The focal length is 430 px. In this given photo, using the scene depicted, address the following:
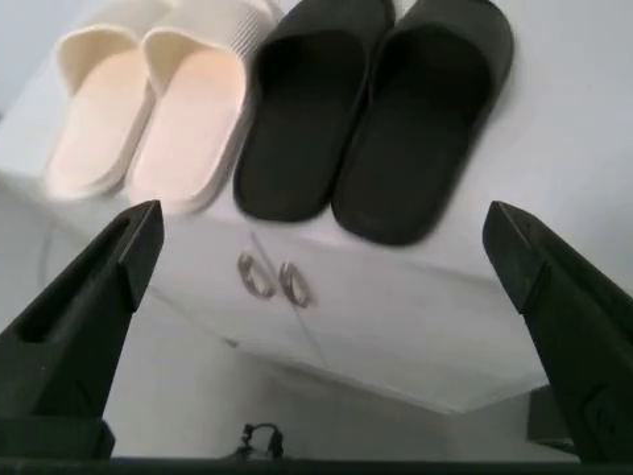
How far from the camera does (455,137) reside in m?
0.36

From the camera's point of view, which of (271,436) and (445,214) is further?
(271,436)

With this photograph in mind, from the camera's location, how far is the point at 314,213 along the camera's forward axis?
36.4cm

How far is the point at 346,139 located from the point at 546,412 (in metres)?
0.73

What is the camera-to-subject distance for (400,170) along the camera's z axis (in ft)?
1.18

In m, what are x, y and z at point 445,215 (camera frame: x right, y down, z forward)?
(0.105, -0.018, 0.359)

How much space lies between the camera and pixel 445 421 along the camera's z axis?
0.87 meters

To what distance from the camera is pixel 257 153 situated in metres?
0.39

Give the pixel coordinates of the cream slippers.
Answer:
(148, 114)

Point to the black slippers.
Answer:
[372,119]

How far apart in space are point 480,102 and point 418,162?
0.245ft

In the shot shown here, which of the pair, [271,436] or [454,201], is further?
[271,436]

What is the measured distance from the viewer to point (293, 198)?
0.37 meters

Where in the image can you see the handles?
(294, 286)

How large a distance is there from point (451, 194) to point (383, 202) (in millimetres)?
60

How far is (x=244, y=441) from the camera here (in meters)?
0.88

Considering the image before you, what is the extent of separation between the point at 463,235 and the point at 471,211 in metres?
0.02

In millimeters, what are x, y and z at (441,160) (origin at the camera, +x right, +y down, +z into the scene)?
(102, -64, 359)

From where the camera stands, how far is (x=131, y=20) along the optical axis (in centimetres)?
41.6
